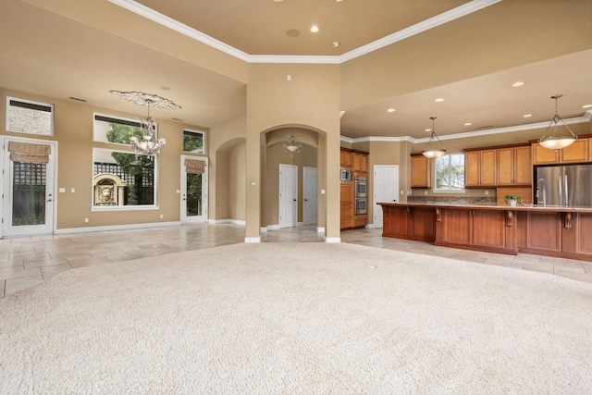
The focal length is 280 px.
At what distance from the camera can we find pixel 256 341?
78.3 inches

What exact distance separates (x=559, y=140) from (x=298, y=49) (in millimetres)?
5085

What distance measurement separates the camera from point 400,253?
16.9 feet

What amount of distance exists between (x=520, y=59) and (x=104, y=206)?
996cm

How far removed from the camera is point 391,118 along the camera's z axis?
7.11m

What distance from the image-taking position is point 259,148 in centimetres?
629

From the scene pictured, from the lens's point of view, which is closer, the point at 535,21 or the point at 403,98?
the point at 535,21

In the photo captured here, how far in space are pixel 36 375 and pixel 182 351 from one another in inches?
30.4

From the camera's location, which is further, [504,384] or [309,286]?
[309,286]

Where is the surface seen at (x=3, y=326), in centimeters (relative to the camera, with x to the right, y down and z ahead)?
(-228, 100, 221)

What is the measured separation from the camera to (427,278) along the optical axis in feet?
11.7

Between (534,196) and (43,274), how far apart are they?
33.3 feet

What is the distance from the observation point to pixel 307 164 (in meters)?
10.2

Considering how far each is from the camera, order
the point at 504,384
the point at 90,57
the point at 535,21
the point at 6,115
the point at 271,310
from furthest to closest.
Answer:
the point at 6,115 → the point at 90,57 → the point at 535,21 → the point at 271,310 → the point at 504,384

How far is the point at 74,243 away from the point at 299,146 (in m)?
6.04

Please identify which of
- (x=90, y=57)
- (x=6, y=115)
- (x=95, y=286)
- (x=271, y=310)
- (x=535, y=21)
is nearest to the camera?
(x=271, y=310)

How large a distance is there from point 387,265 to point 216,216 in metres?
7.37

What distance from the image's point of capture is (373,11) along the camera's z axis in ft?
14.8

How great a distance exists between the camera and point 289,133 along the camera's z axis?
816 centimetres

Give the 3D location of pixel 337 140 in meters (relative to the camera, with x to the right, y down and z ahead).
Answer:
(0.92, -1.28, 6.33)

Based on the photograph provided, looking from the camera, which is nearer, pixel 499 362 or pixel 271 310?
pixel 499 362

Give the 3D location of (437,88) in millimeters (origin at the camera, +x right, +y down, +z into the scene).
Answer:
(2476, -1916, 4973)

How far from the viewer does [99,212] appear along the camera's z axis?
8.10 m
